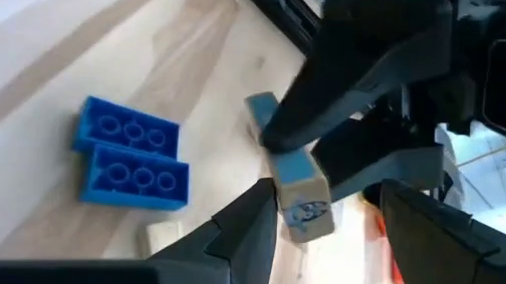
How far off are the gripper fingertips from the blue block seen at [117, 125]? The gap is 0.176 metres.
